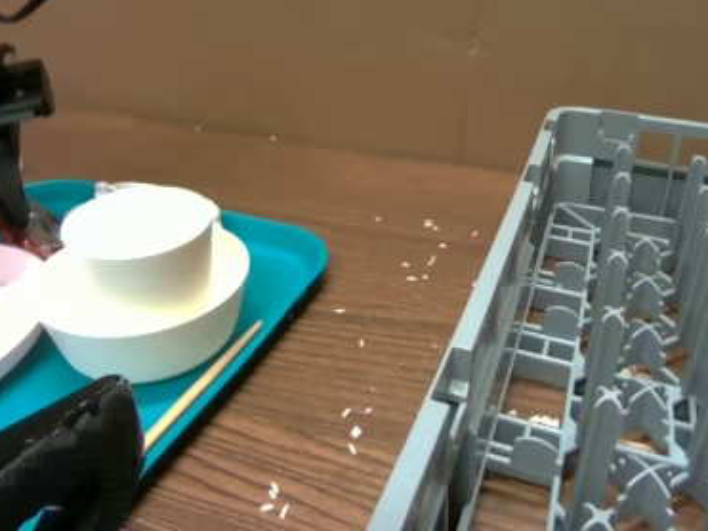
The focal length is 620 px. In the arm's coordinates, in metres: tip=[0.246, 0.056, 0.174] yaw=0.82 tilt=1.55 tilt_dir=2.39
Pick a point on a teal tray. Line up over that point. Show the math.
Teal tray: pixel (287, 247)
Where the gripper would land: below the image
Error right in the image ≈ -0.105 m
Error up in the image ≈ 0.337 m
Image right, in the arm's axes = (cos(yaw), sin(yaw)) = (cos(0.82), sin(0.82)) = (0.682, 0.731)
Image up, in the arm's axes = (-sin(yaw), cos(yaw)) = (-0.731, 0.682)
Move = error right × image right + error up × image up = -0.105 × (0.682, 0.731) + 0.337 × (-0.731, 0.682) = (-0.318, 0.153) m
Target = tip + move = (0.246, 0.056) + (-0.318, 0.153) = (-0.072, 0.209) m
Distance to move = √((-0.318)² + 0.153²) = 0.353 m
Lined up to begin with (within 0.02 m)? 0.353 ≥ 0.02, so no
